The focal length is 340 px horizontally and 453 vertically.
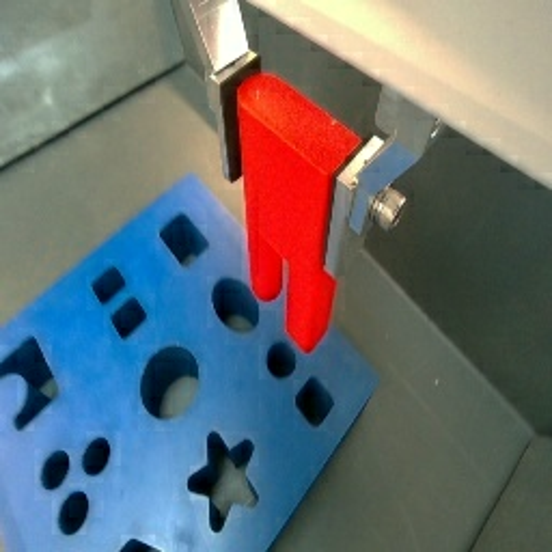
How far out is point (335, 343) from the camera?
0.837 ft

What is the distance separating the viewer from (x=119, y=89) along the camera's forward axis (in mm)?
461

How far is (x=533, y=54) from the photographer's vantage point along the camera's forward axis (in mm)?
57

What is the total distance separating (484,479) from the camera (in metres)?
0.259

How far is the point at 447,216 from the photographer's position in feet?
0.903

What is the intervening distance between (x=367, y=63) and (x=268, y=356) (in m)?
0.202

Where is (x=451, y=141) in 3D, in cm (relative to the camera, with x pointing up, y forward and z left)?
(7.6, 25.2, -13.7)

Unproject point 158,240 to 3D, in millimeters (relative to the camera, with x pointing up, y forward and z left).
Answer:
(24, 299, 99)

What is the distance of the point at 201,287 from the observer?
0.911 ft

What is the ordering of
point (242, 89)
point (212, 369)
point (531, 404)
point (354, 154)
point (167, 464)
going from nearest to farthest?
1. point (354, 154)
2. point (242, 89)
3. point (167, 464)
4. point (212, 369)
5. point (531, 404)

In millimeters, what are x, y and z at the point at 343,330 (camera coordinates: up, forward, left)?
(-39, 314, -69)

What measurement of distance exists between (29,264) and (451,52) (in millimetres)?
404

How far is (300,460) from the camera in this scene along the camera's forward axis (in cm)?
22.1

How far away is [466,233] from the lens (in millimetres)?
268

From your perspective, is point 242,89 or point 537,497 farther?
point 537,497

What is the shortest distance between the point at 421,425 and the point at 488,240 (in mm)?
123

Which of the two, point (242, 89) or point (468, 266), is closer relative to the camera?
point (242, 89)

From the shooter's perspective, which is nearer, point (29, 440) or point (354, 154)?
point (354, 154)

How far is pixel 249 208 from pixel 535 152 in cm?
11.4

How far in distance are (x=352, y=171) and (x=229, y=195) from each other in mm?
293

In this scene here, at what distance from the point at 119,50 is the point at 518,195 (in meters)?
0.481

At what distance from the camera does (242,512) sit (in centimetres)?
20.8

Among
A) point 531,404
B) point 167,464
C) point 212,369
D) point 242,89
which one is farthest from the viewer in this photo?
point 531,404
